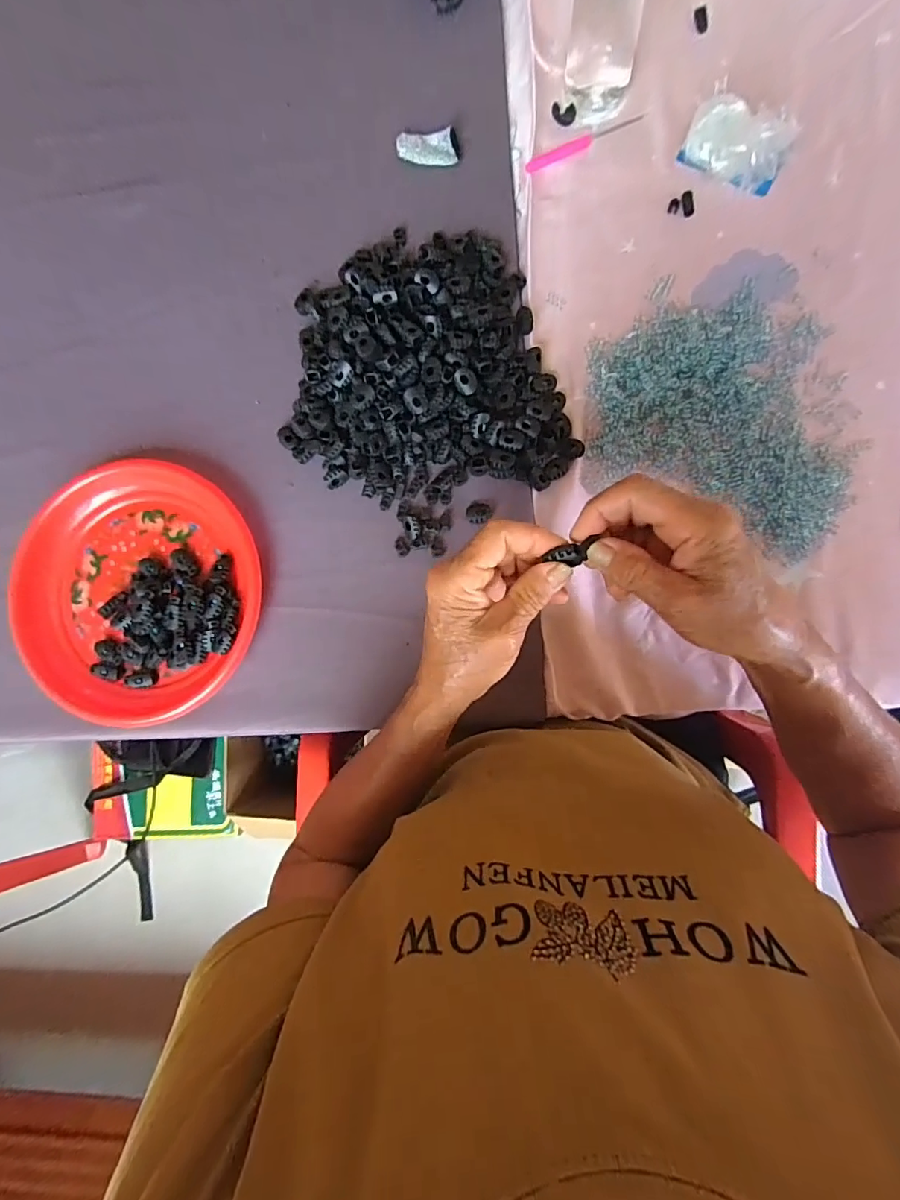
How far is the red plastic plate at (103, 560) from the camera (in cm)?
43.0
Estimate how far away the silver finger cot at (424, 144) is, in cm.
44.4
